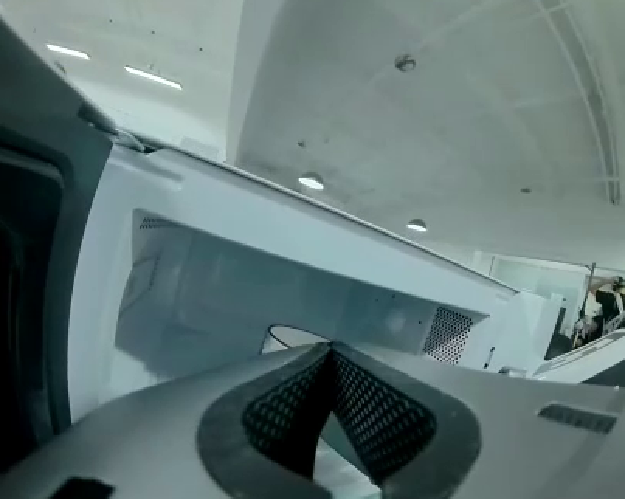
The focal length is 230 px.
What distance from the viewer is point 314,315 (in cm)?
41.9

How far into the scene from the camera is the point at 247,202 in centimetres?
10.9

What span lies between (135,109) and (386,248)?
6021mm

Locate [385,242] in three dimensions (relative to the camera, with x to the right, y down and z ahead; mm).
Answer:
(43, -4, 134)

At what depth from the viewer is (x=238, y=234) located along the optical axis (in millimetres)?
110

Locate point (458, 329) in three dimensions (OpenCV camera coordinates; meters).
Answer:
(0.143, 0.082, 0.203)

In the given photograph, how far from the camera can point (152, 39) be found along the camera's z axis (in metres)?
2.772

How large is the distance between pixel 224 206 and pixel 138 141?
50mm

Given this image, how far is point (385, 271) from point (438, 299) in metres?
0.055

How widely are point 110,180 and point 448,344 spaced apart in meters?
0.286

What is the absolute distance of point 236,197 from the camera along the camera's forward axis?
107 mm

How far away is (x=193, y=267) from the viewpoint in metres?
0.336

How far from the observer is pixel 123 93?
351.4 cm

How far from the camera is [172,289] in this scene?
31.6 centimetres

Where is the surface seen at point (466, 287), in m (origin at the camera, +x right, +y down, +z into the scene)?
(0.119, 0.032, 0.162)

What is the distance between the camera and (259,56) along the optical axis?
52.27 inches

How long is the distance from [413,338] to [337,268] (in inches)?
7.42

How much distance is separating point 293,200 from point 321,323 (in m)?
0.347
